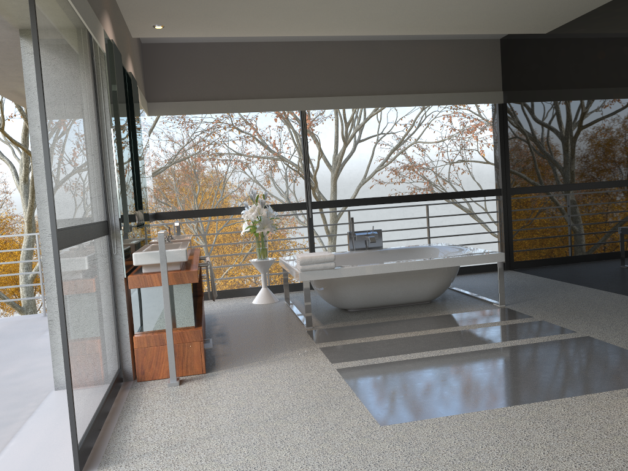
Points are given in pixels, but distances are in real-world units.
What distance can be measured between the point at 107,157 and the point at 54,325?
114 centimetres

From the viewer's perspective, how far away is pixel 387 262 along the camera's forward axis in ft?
16.1

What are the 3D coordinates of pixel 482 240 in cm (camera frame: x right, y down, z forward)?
(280, 17, 902)

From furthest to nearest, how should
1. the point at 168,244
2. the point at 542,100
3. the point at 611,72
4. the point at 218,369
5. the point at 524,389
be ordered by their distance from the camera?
the point at 542,100 > the point at 611,72 > the point at 168,244 > the point at 218,369 > the point at 524,389

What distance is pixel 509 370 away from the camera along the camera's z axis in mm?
3353

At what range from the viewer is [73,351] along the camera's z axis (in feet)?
11.8

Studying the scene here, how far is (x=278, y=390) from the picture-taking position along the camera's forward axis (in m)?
3.26

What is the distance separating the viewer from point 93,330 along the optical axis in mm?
3743

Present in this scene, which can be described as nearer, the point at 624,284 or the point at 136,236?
the point at 136,236

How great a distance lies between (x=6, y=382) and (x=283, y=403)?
2106 millimetres

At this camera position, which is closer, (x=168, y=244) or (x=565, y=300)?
(x=168, y=244)

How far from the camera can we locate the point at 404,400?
2.99m

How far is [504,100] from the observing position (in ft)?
23.0

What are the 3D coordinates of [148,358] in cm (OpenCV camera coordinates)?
(-110, 85, 360)

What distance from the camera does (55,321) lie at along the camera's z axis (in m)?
3.52

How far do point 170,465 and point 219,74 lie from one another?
4.86 meters

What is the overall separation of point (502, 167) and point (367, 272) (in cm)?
325

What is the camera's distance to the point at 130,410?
3.11m

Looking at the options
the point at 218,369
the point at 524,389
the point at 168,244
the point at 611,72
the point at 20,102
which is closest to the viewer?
the point at 524,389

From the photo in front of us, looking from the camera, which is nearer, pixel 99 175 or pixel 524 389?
pixel 524 389

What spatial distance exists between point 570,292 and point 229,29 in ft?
14.0

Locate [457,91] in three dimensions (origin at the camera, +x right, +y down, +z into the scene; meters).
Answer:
(1.82, -1.76, 6.91)

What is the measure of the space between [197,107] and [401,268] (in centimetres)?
309
